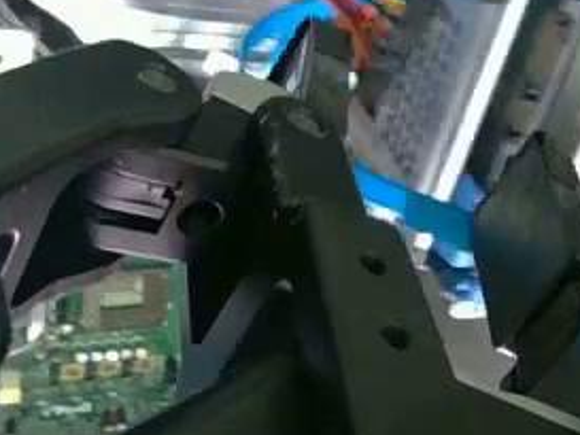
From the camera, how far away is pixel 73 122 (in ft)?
0.305

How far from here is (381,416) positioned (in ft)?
0.232

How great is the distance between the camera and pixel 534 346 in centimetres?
11.9

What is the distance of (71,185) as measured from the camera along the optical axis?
101mm

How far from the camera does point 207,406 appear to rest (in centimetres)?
7.5

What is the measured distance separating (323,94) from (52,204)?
0.168 ft

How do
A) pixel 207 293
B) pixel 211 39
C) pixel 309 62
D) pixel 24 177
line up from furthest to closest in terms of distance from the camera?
pixel 211 39, pixel 309 62, pixel 207 293, pixel 24 177

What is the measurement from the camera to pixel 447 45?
0.240 meters

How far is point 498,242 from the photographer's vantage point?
0.142 meters

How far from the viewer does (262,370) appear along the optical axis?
0.080m

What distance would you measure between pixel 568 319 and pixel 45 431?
41.0cm

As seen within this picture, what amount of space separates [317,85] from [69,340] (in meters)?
0.332

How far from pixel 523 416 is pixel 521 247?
0.052 m

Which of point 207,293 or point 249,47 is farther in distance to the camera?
point 249,47

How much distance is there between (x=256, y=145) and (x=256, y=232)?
1.2 cm

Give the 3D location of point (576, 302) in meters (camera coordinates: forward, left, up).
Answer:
(0.116, -0.040, -0.012)

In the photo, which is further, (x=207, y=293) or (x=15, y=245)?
(x=207, y=293)

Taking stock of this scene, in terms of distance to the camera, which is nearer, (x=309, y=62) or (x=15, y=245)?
(x=15, y=245)

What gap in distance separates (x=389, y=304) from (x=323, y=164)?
0.028 m

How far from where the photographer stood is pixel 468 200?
0.800ft

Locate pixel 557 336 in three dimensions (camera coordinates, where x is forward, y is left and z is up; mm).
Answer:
(115, -37, -17)

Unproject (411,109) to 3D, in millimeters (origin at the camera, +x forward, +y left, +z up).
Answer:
(264, -38, 34)

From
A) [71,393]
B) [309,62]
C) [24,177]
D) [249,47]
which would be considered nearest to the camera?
[24,177]
